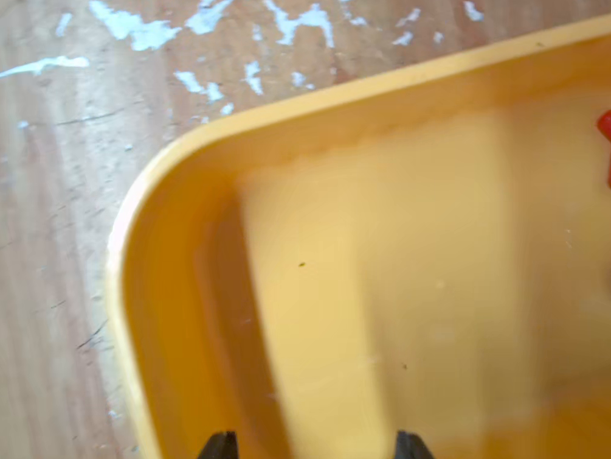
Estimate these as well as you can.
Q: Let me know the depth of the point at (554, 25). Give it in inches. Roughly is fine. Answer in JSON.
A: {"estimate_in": 8}
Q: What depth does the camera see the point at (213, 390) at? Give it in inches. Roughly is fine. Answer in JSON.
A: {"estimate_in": 7}
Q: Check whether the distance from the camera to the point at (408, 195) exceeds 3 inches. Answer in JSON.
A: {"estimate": true}
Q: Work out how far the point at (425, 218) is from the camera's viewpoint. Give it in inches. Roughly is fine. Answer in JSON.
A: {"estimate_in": 8}
